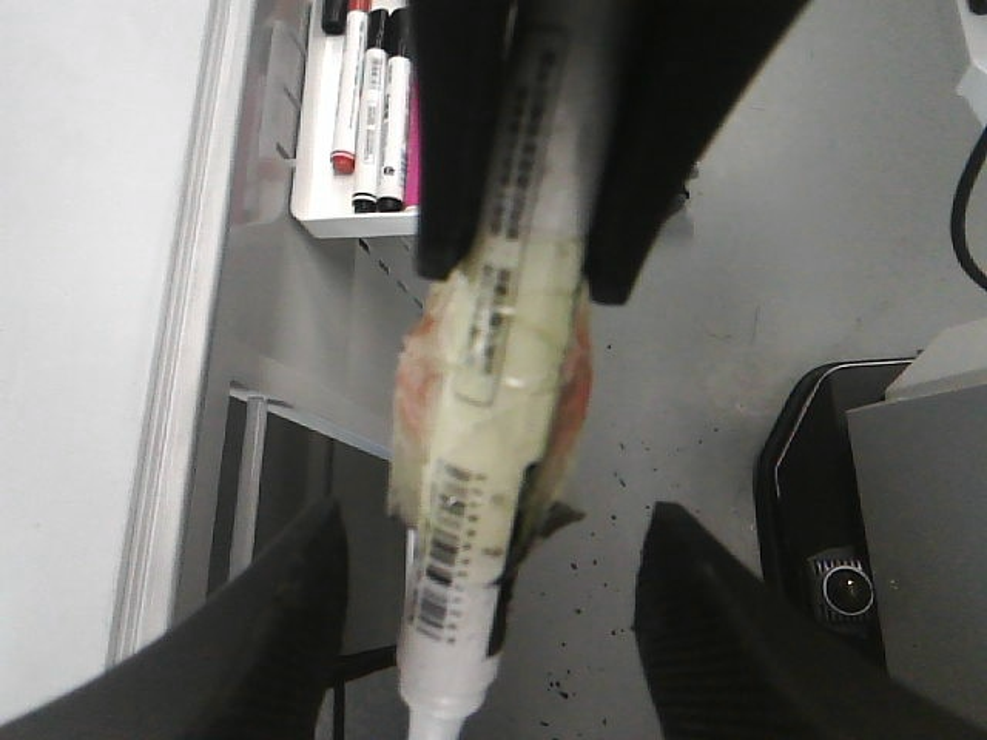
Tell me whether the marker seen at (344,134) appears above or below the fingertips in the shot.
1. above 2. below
1
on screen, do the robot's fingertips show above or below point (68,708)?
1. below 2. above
2
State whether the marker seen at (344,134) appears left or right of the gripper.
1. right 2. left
2
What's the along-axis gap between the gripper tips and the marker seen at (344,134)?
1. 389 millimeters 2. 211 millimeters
1
